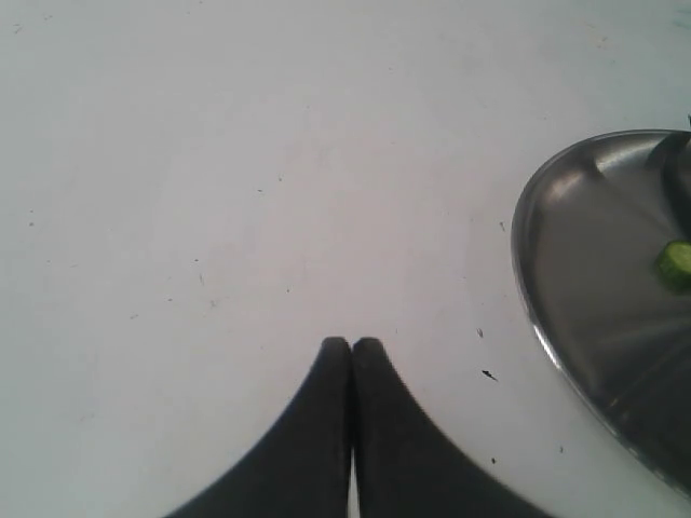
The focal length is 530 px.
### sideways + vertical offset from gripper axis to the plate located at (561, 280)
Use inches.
Shift 4 in right and 2 in down.

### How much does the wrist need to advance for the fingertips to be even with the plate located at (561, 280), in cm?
15 cm in the pointing direction.

